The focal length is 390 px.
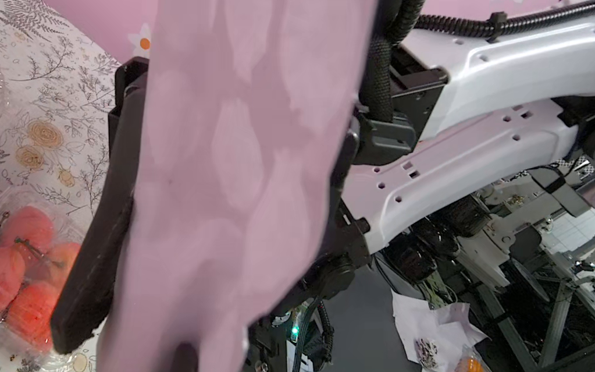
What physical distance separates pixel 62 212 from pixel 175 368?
0.976 feet

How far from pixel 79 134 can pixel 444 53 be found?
35.3cm

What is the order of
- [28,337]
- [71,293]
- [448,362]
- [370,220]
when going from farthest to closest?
[448,362] > [370,220] > [28,337] > [71,293]

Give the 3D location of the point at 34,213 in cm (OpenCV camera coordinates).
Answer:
(-19.2, 2.1, 25.5)

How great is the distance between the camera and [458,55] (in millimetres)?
288

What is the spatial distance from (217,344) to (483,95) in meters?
0.273

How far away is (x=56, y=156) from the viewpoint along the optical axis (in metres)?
0.347

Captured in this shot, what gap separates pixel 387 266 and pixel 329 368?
1.115 feet

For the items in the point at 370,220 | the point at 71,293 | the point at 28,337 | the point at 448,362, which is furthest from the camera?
the point at 448,362

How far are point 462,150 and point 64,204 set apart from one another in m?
0.364

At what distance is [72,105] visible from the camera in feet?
1.340

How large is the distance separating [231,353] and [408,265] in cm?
75.2

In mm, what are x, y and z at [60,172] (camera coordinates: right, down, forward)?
(-229, -10, 340)

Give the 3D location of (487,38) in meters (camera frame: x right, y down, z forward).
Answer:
(0.128, -0.098, 0.302)

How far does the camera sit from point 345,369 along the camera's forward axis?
0.498m

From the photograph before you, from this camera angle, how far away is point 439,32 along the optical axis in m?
0.297

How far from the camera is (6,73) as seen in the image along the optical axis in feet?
1.172

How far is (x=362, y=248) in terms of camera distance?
377mm

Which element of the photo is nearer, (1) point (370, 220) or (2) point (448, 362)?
(1) point (370, 220)

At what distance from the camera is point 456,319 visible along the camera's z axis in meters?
0.772

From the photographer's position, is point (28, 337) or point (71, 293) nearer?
point (71, 293)

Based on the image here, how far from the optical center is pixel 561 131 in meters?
0.393
